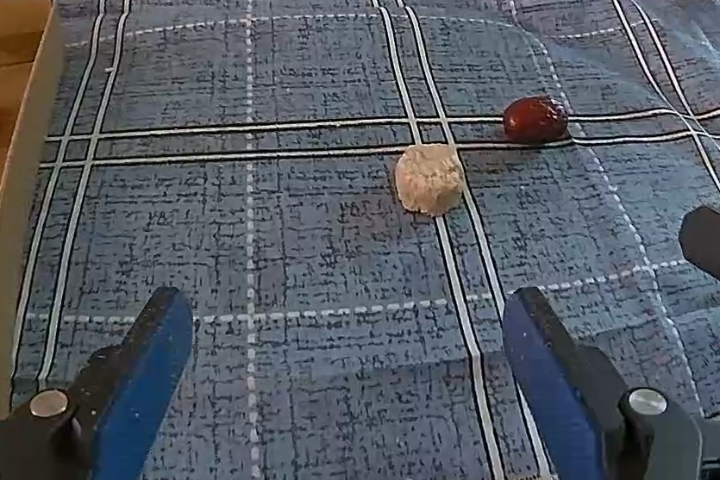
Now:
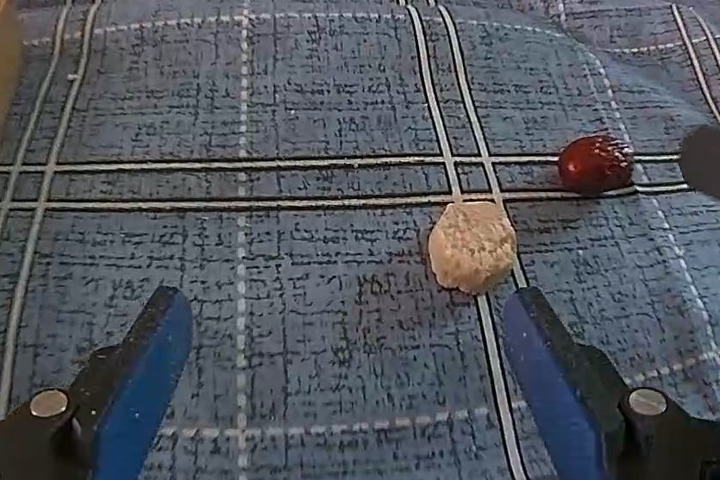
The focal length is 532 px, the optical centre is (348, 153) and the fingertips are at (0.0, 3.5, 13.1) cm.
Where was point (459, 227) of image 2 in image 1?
[416, 160]
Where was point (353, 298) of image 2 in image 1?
[337, 218]
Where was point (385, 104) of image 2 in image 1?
[361, 82]
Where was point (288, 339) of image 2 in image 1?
[286, 248]
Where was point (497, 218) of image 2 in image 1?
[448, 155]
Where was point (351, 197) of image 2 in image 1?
[334, 148]
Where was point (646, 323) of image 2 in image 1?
[582, 241]
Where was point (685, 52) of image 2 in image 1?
[625, 35]
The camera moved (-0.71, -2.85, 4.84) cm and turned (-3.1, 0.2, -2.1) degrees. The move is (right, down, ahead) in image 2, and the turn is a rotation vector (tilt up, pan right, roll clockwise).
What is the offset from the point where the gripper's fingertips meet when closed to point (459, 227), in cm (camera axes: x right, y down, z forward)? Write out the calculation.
Same point in image 1: (416, 160)
Lens distortion: small
Without the rotation = (416, 160) rotated by (3.1, -0.2, 2.1) degrees = (414, 134)
Parallax in y = 134 - 227 = -93 px
Pixels from centre = 134 - 153 = -19 px
Depth = (focal length × move down - pixels from centre × move ahead) / parallax = (532 × (-2.85) - (-19) × 4.84) / (-93) = (-1516.2 - (-91.96)) / (-93) = -1424.24 / (-93) = 15.3 cm
Right of the camera = (x - centre x) × depth / focal length = (459 - 348) × 15.3 / 532 = 3.2 cm
Down from the camera = (y - centre y) × depth / focal length = (227 - 153) × 15.3 / 532 = 2.1 cm
From the fingertips = (right, down, depth) - fingertips = (3.2, 2.1, 15.3) - (0.0, 3.5, 13.1) = (3.2, -1.4, 2.2) cm
Is that point where the fingertips would close? no
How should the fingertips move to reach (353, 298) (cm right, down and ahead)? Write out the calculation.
Same point in image 1: (337, 218)
Lens distortion: small
Without the rotation = (337, 218) rotated by (3.1, -0.2, 2.1) degrees = (333, 188)
Parallax in y = 188 - 298 = -110 px
Pixels from centre = 188 - 153 = 35 px
Depth = (focal length × move down - pixels from centre × move ahead) / parallax = (532 × (-2.85) - 35 × 4.84) / (-110) = (-1516.2 - 169.4) / (-110) = -1685.6 / (-110) = 15.3 cm
Right of the camera = (x - centre x) × depth / focal length = (353 - 348) × 15.3 / 532 = 0.1 cm
Down from the camera = (y - centre y) × depth / focal length = (298 - 153) × 15.3 / 532 = 4.2 cm
From the fingertips = (right, down, depth) - fingertips = (0.1, 4.2, 15.3) - (0.0, 3.5, 13.1) = (0.1, 0.7, 2.2) cm
Is that point where the fingertips would close? no
